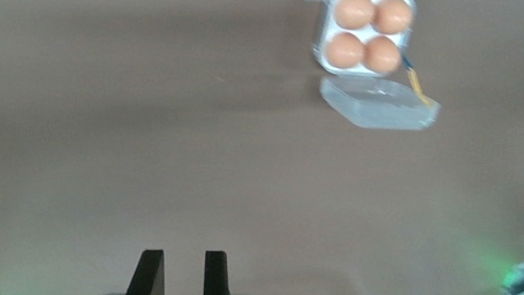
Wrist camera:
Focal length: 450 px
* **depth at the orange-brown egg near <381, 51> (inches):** 19.6
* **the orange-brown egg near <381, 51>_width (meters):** 0.039
